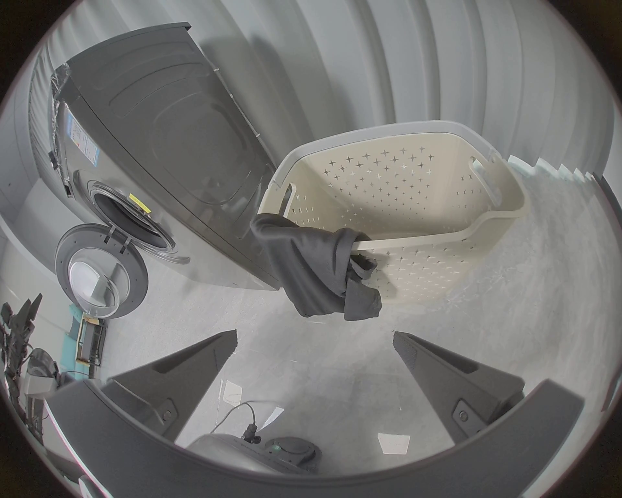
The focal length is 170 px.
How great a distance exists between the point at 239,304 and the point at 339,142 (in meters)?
0.651

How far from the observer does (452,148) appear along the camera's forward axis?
9.63 inches

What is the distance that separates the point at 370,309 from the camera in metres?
0.280

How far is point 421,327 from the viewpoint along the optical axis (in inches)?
14.40

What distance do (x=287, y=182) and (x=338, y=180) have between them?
0.139 m

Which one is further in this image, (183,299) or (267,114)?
(183,299)

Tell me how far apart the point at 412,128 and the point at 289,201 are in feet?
0.980

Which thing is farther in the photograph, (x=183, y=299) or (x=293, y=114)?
(x=183, y=299)

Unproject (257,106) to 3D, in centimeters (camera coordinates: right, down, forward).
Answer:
(-19.3, -50.4, 46.9)

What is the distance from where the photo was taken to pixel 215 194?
0.347 m

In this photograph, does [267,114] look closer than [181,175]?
No

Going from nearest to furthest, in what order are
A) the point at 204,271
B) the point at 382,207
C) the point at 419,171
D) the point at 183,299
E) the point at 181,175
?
the point at 181,175 < the point at 419,171 < the point at 382,207 < the point at 204,271 < the point at 183,299

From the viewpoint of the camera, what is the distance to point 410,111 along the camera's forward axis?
0.445m

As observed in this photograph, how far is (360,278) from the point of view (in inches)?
8.59

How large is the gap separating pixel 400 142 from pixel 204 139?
0.435 metres

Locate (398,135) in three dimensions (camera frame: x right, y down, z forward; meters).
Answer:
(0.176, -0.232, 0.280)

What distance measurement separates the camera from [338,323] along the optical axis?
460 mm

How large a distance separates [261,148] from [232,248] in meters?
0.355

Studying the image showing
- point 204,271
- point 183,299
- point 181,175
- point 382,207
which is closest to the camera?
point 181,175

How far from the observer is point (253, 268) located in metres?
0.460

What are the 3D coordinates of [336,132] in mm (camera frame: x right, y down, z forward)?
(98, -459, 584)

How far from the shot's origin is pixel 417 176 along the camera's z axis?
1.116 ft

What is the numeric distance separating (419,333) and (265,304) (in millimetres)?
502
